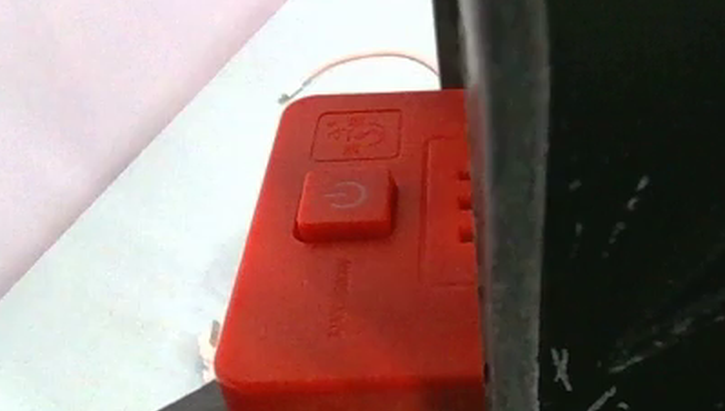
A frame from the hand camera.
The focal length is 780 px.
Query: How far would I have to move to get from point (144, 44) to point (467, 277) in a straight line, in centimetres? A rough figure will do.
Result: 61 centimetres
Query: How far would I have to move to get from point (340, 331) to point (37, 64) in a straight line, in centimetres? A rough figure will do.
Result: 57 centimetres
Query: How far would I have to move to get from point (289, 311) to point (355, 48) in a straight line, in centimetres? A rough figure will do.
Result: 59 centimetres
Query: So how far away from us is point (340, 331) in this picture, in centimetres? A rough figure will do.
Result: 9 centimetres
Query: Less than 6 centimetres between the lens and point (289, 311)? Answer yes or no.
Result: no
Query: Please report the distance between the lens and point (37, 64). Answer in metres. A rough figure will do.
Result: 0.61 metres
